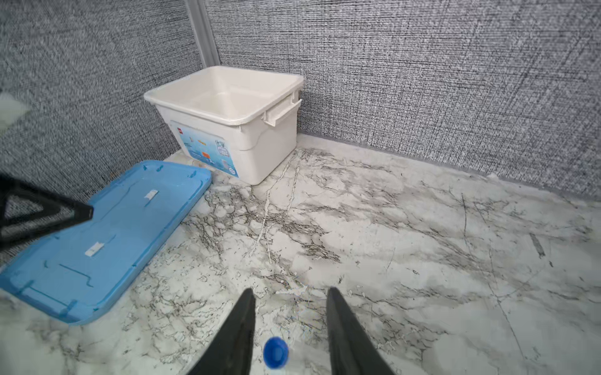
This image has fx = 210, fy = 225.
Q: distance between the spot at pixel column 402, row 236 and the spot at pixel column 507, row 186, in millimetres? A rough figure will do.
262 mm.

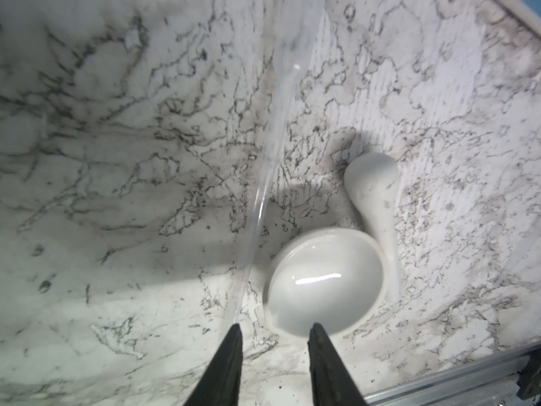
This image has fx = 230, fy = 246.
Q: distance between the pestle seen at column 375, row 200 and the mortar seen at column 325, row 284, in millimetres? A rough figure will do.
46 mm.

